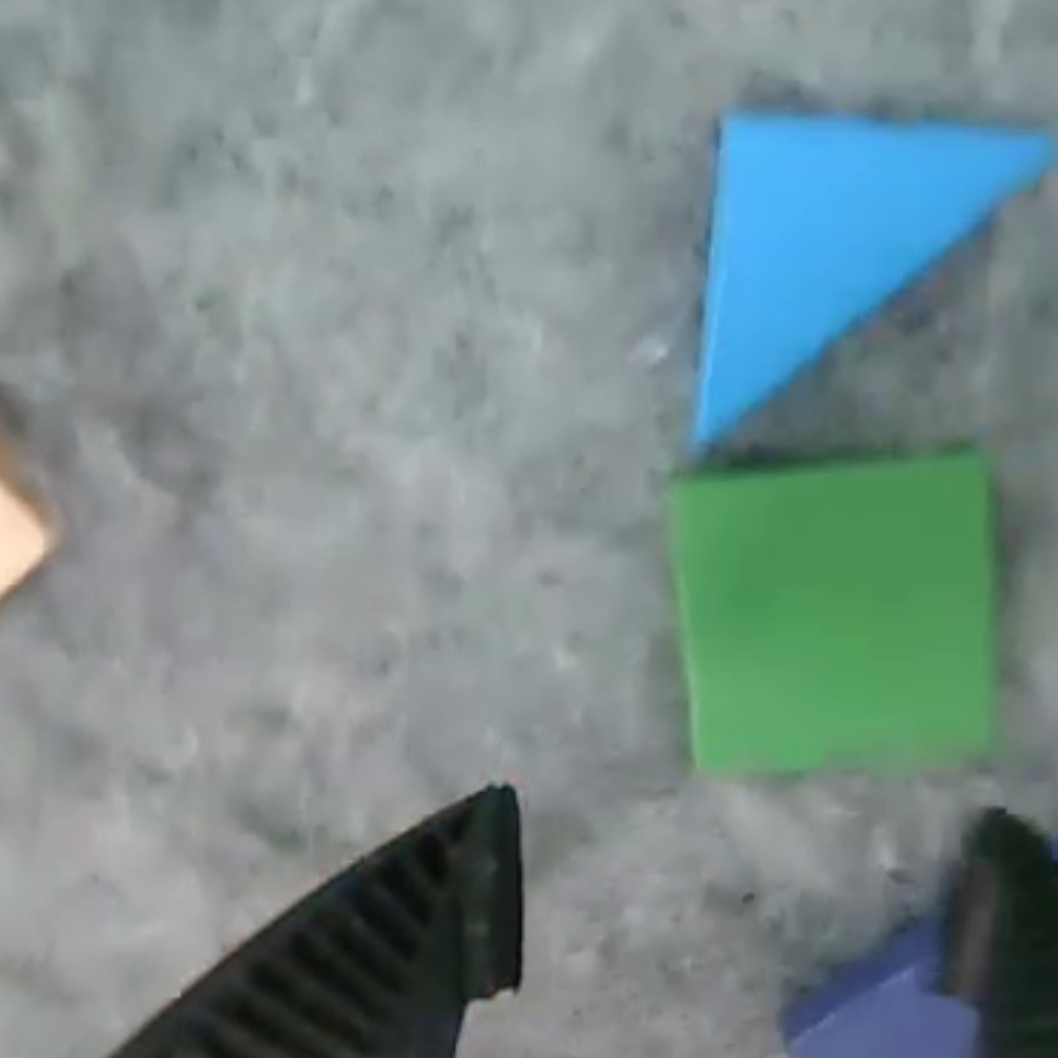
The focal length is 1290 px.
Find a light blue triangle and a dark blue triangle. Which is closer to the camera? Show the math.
Light blue triangle: pixel (824, 227), depth ≈ 13.5 cm
Dark blue triangle: pixel (896, 1056), depth ≈ 17.9 cm
Comparison: 13.5 < 17.9
Closer: light blue triangle
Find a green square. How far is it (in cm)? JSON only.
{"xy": [835, 612], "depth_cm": 15.1}
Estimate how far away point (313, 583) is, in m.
0.159
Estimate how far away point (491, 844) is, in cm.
11.5
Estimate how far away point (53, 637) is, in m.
0.161
